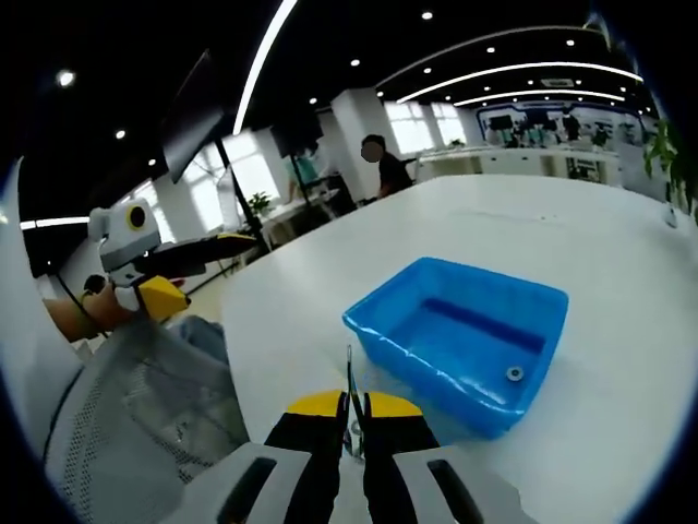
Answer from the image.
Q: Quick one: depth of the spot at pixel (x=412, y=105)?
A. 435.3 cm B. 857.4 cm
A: A. 435.3 cm
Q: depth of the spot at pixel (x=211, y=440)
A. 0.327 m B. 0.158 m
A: B. 0.158 m
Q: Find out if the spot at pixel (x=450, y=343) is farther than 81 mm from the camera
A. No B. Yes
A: B. Yes
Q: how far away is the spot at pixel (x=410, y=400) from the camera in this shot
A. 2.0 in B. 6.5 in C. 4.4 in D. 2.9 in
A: B. 6.5 in
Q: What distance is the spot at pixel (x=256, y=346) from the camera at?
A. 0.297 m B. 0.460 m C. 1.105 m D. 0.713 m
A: A. 0.297 m
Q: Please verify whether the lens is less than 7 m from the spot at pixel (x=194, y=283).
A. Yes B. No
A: A. Yes
